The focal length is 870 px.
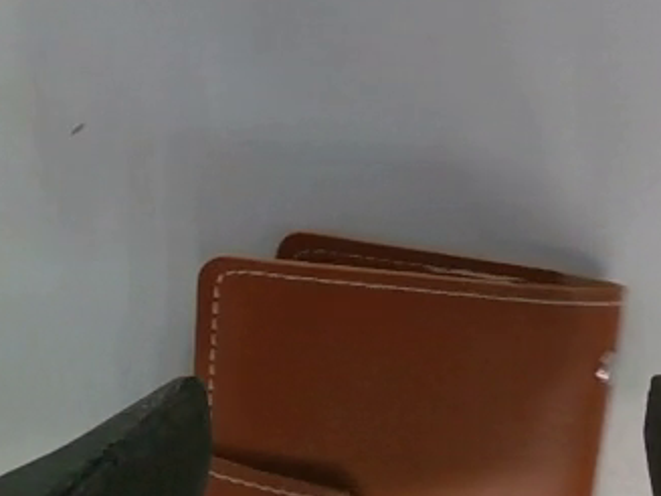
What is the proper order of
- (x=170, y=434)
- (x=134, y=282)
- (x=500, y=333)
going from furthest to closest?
(x=134, y=282)
(x=500, y=333)
(x=170, y=434)

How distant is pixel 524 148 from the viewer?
17.4 cm

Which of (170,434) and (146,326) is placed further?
(146,326)

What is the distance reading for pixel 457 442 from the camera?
0.539 ft

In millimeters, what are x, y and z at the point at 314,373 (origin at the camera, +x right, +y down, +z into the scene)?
(-3, 24, 165)

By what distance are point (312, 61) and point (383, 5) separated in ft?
0.058

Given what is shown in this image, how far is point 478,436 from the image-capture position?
6.45 inches

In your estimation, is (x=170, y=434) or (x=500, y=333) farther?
(x=500, y=333)

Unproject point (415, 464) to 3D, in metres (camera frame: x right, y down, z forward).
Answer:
(0.017, 0.042, 0.165)

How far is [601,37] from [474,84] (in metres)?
0.027

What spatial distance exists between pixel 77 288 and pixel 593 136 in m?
0.110

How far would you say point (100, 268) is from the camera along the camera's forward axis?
18.3cm

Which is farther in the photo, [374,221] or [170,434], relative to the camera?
[374,221]

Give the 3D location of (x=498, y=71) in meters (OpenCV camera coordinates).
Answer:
(0.034, -0.035, 0.173)

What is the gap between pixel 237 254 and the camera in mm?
181

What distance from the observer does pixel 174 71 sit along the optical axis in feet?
0.584

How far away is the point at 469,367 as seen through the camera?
163mm

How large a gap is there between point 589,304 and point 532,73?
0.048 meters

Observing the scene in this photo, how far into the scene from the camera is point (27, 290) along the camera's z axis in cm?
18.5

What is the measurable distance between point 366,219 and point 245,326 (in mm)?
34

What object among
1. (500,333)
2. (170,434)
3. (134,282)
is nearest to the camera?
(170,434)

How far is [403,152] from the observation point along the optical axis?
176mm
